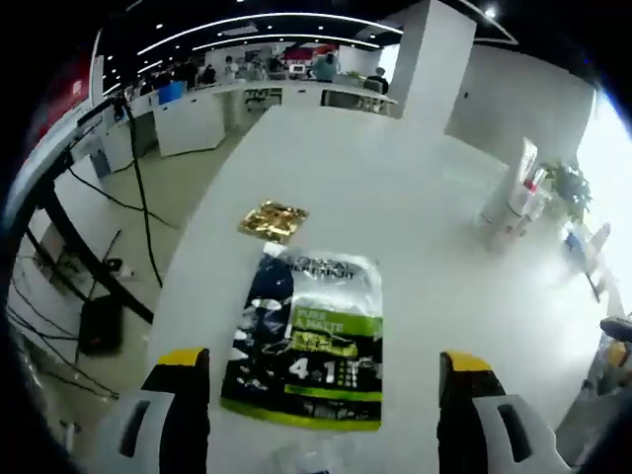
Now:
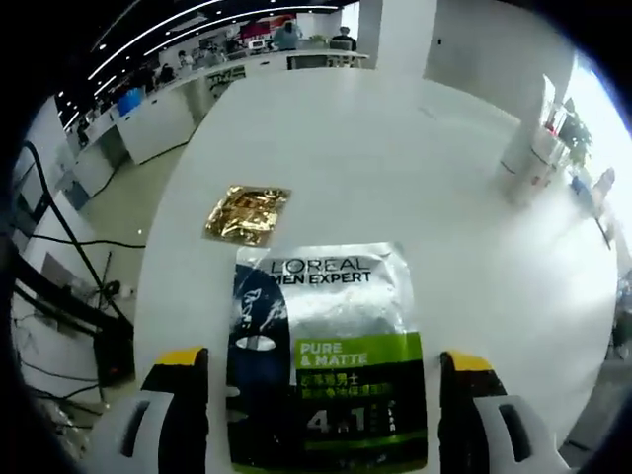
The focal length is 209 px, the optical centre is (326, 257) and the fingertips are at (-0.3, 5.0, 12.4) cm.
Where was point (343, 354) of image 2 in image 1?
[326, 321]
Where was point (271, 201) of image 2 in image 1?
[293, 217]
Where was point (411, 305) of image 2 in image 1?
[379, 302]
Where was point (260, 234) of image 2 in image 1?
[282, 236]
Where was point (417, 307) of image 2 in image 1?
[384, 304]
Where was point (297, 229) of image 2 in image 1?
[310, 238]
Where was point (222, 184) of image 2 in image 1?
[256, 196]
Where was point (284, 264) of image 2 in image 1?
[296, 258]
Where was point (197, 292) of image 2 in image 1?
[227, 265]
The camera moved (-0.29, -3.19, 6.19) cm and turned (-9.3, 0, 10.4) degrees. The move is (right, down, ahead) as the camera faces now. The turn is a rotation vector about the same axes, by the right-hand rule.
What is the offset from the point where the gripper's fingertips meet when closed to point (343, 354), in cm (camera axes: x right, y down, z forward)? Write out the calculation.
Same point in image 1: (326, 321)
Lens distortion: small
Corrected for the turn = (326, 321) rotated by (9.3, 0, -10.4) degrees = (334, 285)
Parallax in y = 285 − 354 = -69 px
Pixels from centre = 285 − 257 = 28 px
Depth = (focal length × move down − pixels from centre × move ahead) ÷ parallax = (209 × (-3.19) − 28 × 6.19) ÷ (-69) = (-666.71 − 173.32) ÷ (-69) = -840.03 ÷ (-69) = 12.2 cm
Right of the camera ≈ 1.1 cm
Down from the camera ≈ 6.1 cm
Offset = (right, down, depth) − fingertips = (1.1, 6.1, 12.2) − (-0.3, 5.0, 12.4) = (1.4, 1.1, -0.2) cm
Between the fingers? maybe
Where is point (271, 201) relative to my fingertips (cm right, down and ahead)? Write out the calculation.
Same point in image 1: (293, 217)
Lens distortion: small
Corrected for the turn = (293, 217) rotated by (9.3, 0, -10.4) degrees = (281, 188)
Parallax in y = 188 − 201 = -13 px
Pixels from centre = 188 − 257 = -69 px
Depth = (focal length × move down − pixels from centre × move ahead) ÷ parallax = (209 × (-3.19) − (-69) × 6.19) ÷ (-13) = (-666.71 − (-427.11)) ÷ (-13) = -239.6 ÷ (-13) = 18.4 cm
Right of the camera ≈ -5.1 cm
Down from the camera ≈ -5.2 cm
Offset = (right, down, depth) − fingertips = (-5.1, -5.2, 18.4) − (-0.3, 5.0, 12.4) = (-4.8, -10.2, 6.0) cm
Between the fingers? no
